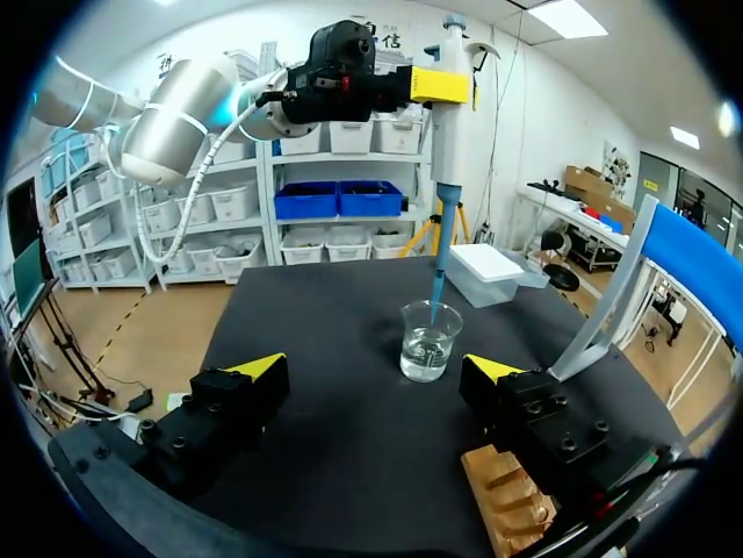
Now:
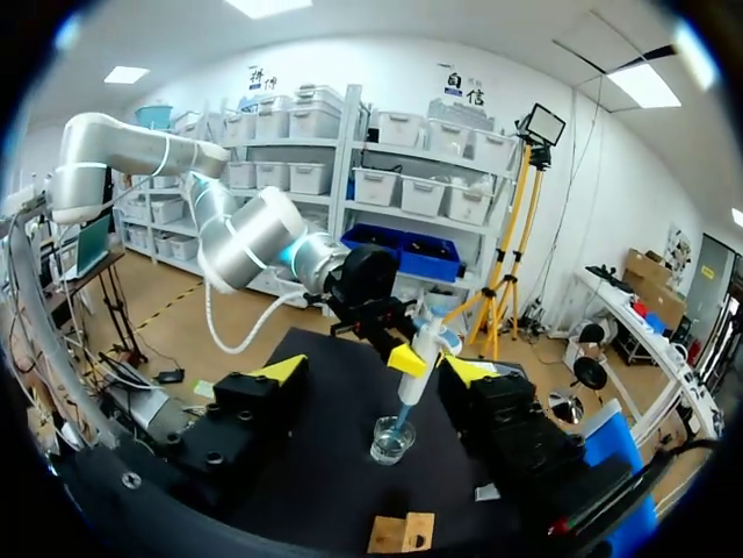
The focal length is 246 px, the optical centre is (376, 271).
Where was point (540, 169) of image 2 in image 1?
hidden
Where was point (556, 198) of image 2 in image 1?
[485, 124]
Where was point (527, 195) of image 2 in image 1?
hidden
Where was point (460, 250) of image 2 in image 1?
[398, 187]
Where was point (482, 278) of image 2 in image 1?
[426, 207]
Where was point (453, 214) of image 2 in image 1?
[385, 148]
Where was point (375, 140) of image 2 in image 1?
hidden
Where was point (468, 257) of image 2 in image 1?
[407, 192]
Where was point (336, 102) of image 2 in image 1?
[251, 65]
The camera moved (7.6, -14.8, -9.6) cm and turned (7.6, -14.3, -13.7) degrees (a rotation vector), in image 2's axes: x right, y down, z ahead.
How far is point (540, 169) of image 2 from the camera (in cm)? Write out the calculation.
Same point in image 1: hidden, so can't triangulate
Estimated depth: about 140.1 cm
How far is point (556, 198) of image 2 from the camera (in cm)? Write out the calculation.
Same point in image 1: (485, 124)
Lens distortion: too large to triangulate
Estimated depth: about 180.9 cm
